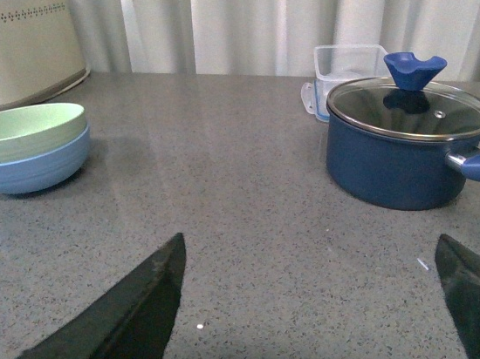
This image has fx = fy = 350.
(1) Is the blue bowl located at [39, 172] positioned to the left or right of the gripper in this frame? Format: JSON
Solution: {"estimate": "left"}
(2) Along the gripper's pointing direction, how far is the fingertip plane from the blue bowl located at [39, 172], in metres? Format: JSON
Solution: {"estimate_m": 0.225}
